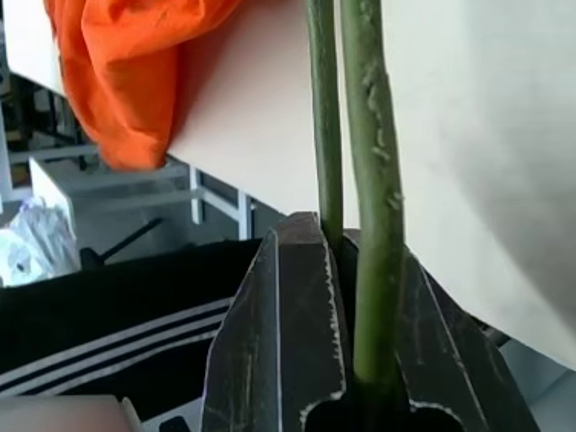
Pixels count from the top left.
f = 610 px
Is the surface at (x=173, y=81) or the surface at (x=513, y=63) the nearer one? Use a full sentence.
The surface at (x=173, y=81) and the surface at (x=513, y=63) differ in depth, and the closer of them is the surface at (x=513, y=63).
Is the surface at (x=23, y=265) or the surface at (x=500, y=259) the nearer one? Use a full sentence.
The surface at (x=23, y=265) and the surface at (x=500, y=259) differ in depth, and the closer of them is the surface at (x=500, y=259).
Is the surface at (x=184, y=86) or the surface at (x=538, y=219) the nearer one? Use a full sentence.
The surface at (x=184, y=86) and the surface at (x=538, y=219) differ in depth, and the closer of them is the surface at (x=538, y=219).
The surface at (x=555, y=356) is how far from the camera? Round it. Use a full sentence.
The z-distance from the camera to the surface at (x=555, y=356) is 12 centimetres.
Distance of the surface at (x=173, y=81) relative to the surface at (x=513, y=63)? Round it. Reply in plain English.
Straight-line distance, the surface at (x=513, y=63) to the surface at (x=173, y=81): 17 centimetres.
